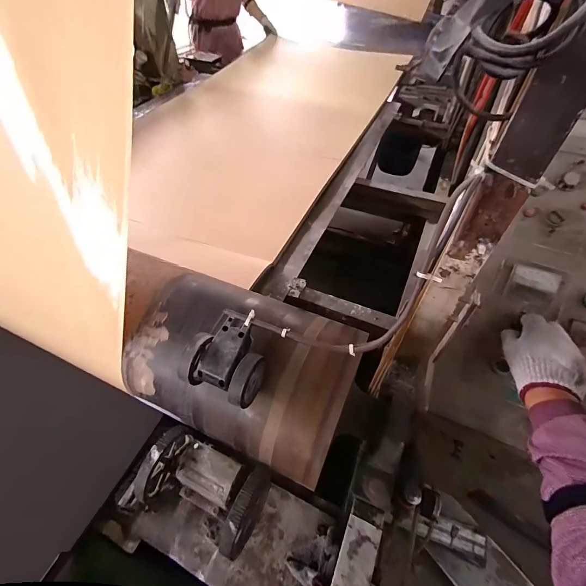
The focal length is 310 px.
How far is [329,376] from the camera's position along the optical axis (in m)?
0.388

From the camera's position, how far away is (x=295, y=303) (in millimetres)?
825

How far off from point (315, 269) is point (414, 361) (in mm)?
878

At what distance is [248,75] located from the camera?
1.918 m

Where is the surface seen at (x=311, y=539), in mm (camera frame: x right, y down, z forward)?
(29, 386, 491)

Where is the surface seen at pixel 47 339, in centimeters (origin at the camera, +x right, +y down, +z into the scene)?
(-101.4, 19.2, 129.8)

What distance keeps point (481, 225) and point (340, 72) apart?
2.129m

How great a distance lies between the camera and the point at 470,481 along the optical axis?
103.7cm

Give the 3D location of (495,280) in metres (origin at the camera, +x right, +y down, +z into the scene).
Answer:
(0.366, -0.022, 0.566)

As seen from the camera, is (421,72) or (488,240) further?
(488,240)

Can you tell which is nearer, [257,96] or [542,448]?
[542,448]

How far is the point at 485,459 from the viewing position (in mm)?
1007

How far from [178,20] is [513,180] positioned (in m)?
2.647

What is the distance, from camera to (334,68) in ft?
6.577

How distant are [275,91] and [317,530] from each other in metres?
2.053

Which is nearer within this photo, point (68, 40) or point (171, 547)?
point (68, 40)

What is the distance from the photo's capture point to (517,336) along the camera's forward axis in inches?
18.80

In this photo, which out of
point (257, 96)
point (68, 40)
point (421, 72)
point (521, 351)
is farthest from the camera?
point (257, 96)

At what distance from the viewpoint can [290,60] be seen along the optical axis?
80.09 inches

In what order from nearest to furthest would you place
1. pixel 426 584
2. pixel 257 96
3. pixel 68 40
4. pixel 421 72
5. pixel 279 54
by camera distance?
pixel 421 72, pixel 68 40, pixel 426 584, pixel 257 96, pixel 279 54

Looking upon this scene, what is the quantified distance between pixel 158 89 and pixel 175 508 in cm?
204.5

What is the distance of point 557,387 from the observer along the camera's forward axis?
1.302ft

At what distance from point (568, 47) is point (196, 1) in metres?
2.674
